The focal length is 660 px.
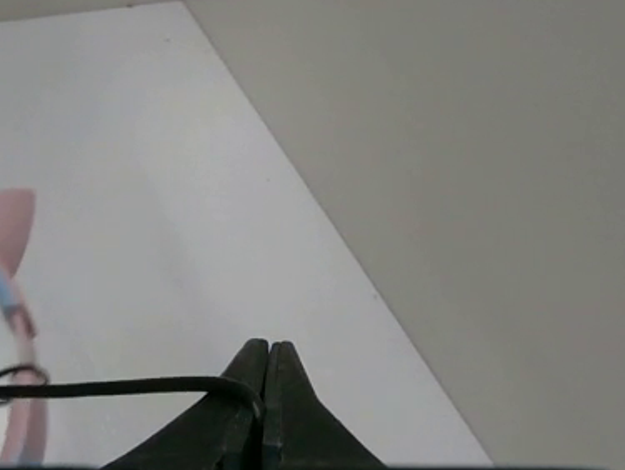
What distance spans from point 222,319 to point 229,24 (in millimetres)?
362

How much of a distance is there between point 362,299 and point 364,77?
0.206 m

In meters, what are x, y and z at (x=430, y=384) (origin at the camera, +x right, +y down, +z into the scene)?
(0.107, 0.136, 0.593)

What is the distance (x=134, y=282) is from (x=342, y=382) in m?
0.204

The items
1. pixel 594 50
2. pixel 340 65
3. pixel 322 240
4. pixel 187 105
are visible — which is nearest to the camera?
pixel 594 50

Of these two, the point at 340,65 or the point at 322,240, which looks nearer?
the point at 340,65

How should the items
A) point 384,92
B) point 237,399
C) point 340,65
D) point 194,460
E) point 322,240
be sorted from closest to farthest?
point 194,460 → point 237,399 → point 384,92 → point 340,65 → point 322,240

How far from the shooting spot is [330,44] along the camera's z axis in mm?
599

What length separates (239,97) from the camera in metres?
0.758

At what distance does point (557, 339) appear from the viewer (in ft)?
1.515

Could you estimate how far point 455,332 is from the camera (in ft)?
1.823

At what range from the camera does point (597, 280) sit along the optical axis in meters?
0.422

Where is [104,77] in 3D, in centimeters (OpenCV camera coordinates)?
(-22.9, -17.2, 72.0)

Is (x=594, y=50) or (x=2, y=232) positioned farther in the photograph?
(x=594, y=50)

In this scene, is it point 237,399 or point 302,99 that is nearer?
point 237,399

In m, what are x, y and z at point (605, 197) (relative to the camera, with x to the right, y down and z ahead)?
(0.177, -0.022, 0.401)

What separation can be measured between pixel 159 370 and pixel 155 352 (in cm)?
1.7

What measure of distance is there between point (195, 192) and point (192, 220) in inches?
1.47

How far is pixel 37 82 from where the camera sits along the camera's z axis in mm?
691

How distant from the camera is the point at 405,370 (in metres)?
0.595

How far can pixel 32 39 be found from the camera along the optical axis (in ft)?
2.387

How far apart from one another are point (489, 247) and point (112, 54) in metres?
0.488

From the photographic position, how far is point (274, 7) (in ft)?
2.178
